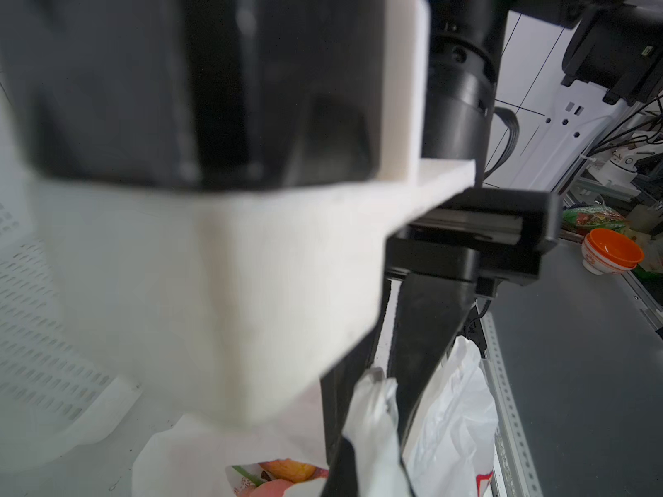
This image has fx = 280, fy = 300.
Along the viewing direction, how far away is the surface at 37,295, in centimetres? 37cm
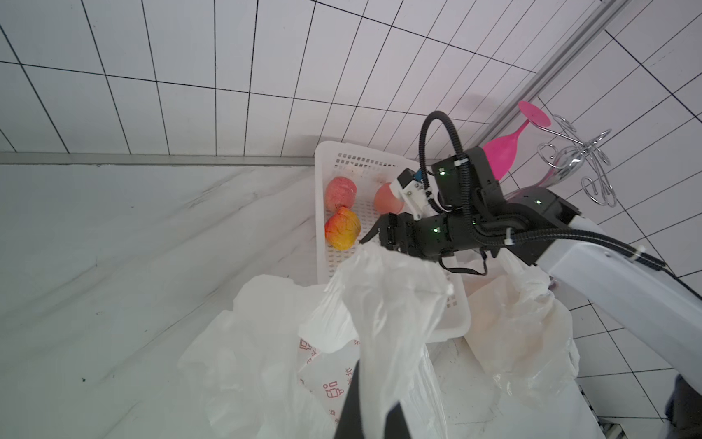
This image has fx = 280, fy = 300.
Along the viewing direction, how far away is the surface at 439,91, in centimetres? 61cm
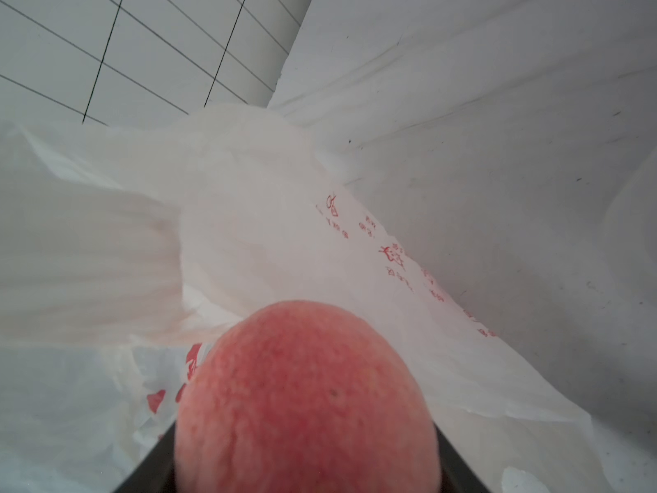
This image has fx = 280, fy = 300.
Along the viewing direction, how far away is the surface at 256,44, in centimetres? 55cm
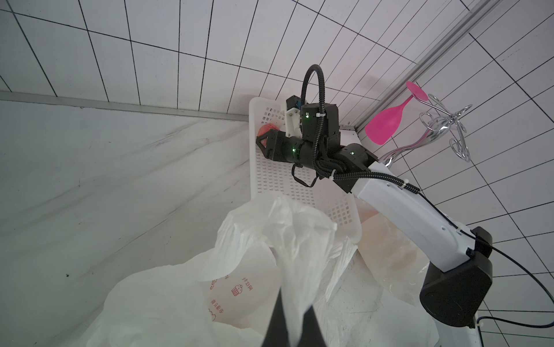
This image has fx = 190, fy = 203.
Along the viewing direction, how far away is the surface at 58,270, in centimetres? 28cm
